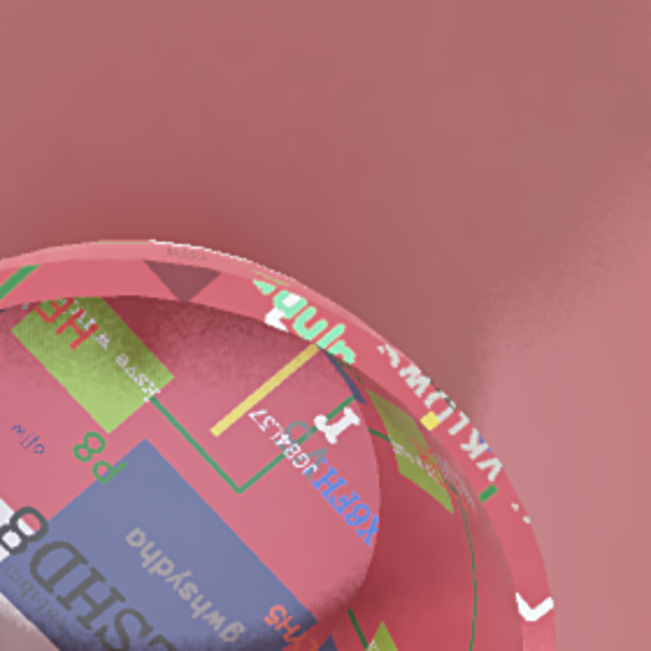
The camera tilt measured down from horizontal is 76°.
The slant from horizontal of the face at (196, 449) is 0°.
